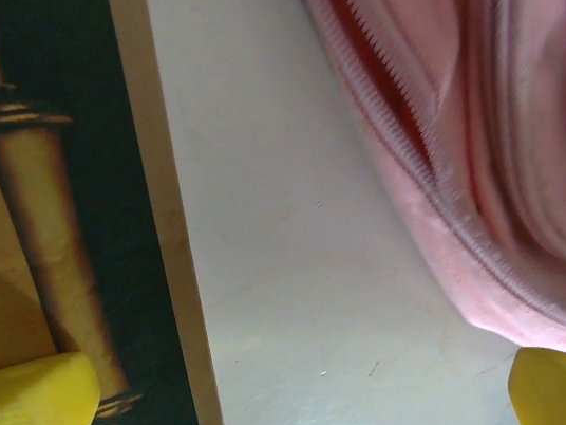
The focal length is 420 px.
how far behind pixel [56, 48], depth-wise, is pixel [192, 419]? 3.4 centimetres
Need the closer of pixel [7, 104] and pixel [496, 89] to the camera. pixel [7, 104]
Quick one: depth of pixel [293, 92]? 11.6 centimetres
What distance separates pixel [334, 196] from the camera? 13.1 centimetres
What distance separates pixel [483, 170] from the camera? 11.7 centimetres
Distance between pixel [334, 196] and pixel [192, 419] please 7.8 centimetres
